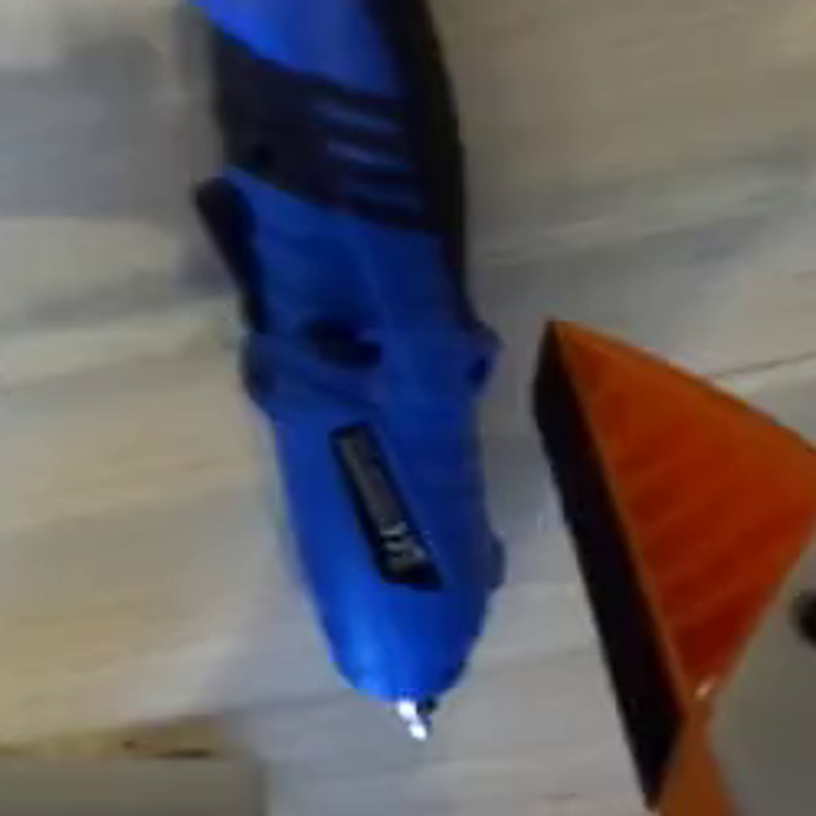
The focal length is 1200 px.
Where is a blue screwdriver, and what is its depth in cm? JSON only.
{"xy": [342, 306], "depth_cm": 24.4}
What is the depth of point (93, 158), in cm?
26.7
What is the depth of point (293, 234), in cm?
23.9
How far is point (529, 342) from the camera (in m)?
0.293
